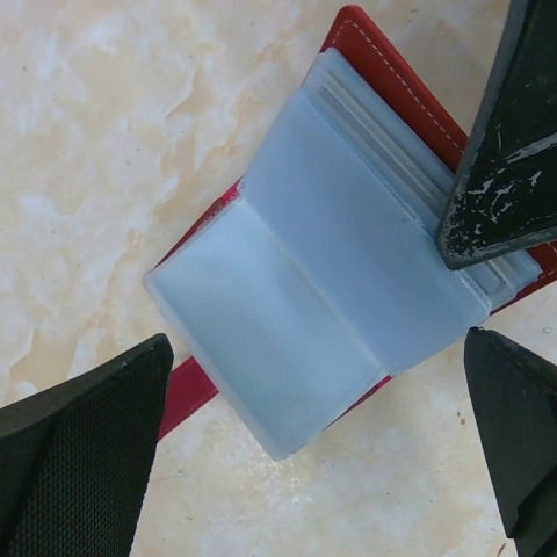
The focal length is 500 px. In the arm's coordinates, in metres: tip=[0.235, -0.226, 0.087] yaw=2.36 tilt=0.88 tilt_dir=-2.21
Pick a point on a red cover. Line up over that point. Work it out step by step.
Red cover: at (355, 37)
Where the gripper would land: (342, 331)
Error right in the picture ~ 0.009 m
Error up in the picture ~ 0.093 m
Picture right, in the arm's axes = (cos(yaw), sin(yaw)) = (cos(2.36), sin(2.36)) = (-0.710, 0.704)
Picture up, in the arm's axes = (-sin(yaw), cos(yaw)) = (-0.704, -0.710)
Move = error right * picture right + error up * picture up = 0.009 * (-0.710, 0.704) + 0.093 * (-0.704, -0.710) = (-0.072, -0.060) m
Target = tip + move = (0.235, -0.226) + (-0.072, -0.060) = (0.163, -0.286) m
Length of the move = sqrt((-0.072)**2 + (-0.060)**2) = 0.094 m
Already lined up (within 0.02 m)? 0.094 >= 0.02, so no
